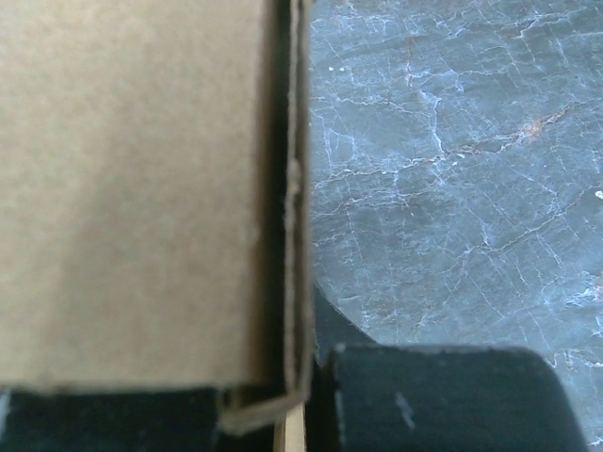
Pixel (379, 264) and pixel (321, 191): distance in inches?
=> Around 2.1 inches.
Guess how far pixel (379, 264) is from the lens. (Unit: inches)
=> Around 8.2 inches.
Are the camera and pixel (524, 201) separated by more than 4 inches?
=> Yes.
What distance separates pixel (552, 317) from the camera in inches?
=> Around 7.9 inches.
How far is pixel (552, 317) to pixel (529, 117) in inches?
=> Around 4.9 inches.
